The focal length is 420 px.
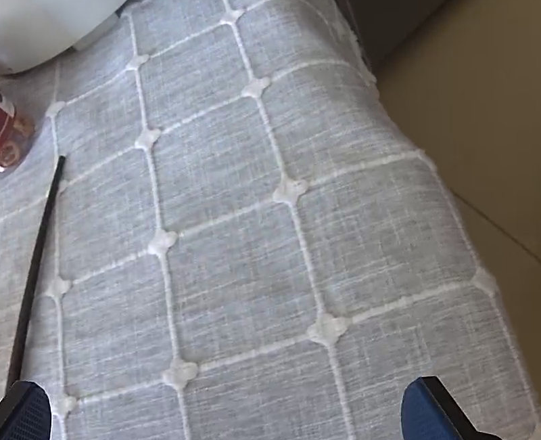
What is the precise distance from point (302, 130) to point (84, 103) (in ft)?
0.55

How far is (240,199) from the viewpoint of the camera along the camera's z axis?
0.25 m

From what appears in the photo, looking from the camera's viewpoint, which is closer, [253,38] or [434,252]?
[434,252]

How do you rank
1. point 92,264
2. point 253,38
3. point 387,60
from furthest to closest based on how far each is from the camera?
point 387,60 → point 253,38 → point 92,264

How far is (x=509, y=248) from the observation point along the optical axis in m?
0.50

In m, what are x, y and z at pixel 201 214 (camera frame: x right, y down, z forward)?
(-0.035, -0.003, 0.253)

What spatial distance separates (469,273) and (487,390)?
0.162 feet

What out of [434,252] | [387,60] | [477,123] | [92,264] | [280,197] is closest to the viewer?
[434,252]

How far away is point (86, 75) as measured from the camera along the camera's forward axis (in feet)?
1.12

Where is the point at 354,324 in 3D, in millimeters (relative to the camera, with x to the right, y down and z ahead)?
(35, 43, 201)

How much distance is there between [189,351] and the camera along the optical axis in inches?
8.77

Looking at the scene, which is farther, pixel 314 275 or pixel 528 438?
pixel 314 275

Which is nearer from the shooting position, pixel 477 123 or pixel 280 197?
pixel 280 197

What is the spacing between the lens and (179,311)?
234 mm

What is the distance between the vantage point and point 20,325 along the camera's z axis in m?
0.26

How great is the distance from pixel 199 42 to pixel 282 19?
57 mm

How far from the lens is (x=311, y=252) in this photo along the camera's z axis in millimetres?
222

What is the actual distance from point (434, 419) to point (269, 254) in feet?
0.46

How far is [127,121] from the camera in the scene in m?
0.30

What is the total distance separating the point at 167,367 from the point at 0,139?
20.9 cm

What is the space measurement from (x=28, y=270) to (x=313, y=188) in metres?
0.18

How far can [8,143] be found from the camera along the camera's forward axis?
1.042 feet

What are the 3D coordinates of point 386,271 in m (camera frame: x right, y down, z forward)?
(0.049, 0.021, 0.206)
